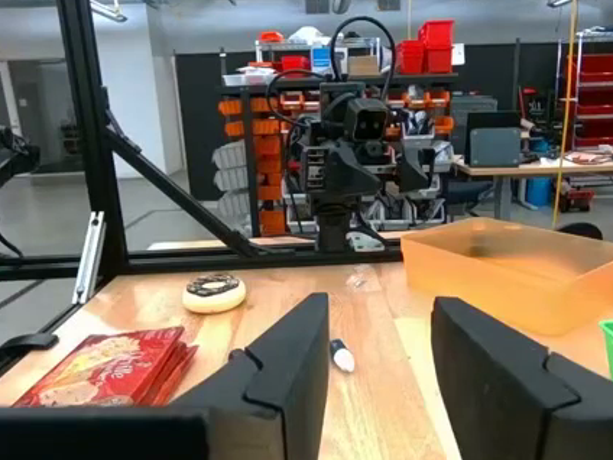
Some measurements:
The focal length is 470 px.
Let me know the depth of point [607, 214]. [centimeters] 405.3 cm
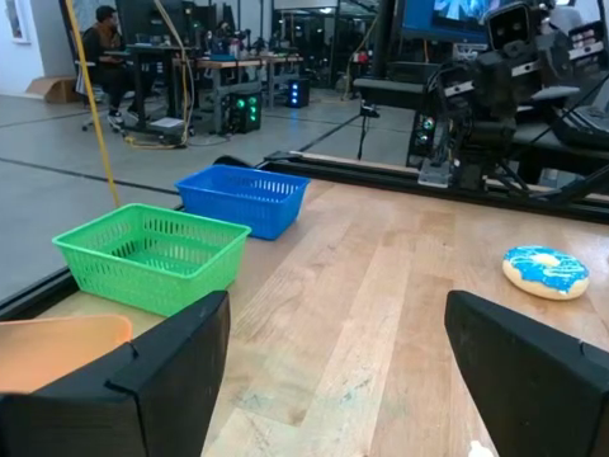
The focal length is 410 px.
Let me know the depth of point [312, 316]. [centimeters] 38.3 cm
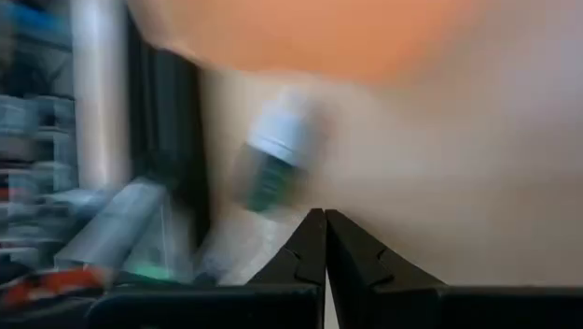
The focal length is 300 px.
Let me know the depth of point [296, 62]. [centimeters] 12.5 cm
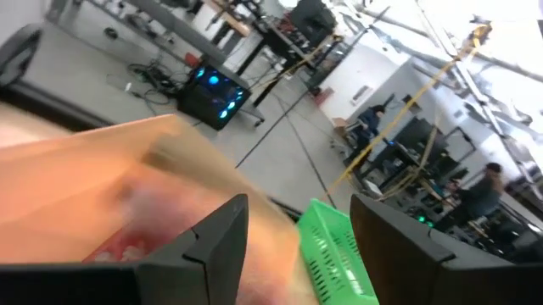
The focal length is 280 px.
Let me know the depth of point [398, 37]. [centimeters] 487.5 cm
